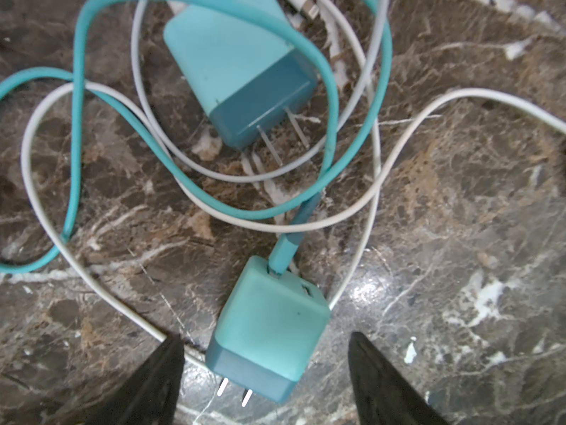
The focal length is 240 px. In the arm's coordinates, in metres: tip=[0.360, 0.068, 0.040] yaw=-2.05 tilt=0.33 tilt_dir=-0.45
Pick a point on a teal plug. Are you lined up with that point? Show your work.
Teal plug: at (274, 317)
Where the gripper would land: (266, 342)
Offset right in the image ≈ 0.003 m
Offset up in the image ≈ 0.009 m
Image right, in the arm's axes = (cos(yaw), sin(yaw)) = (cos(-2.05), sin(-2.05)) = (-0.461, -0.887)
Image up, in the arm's axes = (-sin(yaw), cos(yaw)) = (0.887, -0.461)
Move = offset right × image right + offset up × image up = 0.003 × (-0.461, -0.887) + 0.009 × (0.887, -0.461) = (0.007, -0.007) m
Goal = tip + move = (0.360, 0.068) + (0.007, -0.007) = (0.367, 0.061) m
Distance to move = √(0.007² + (-0.007)²) = 0.010 m
Lined up (within 0.02 m)? 0.010 < 0.02, so yes
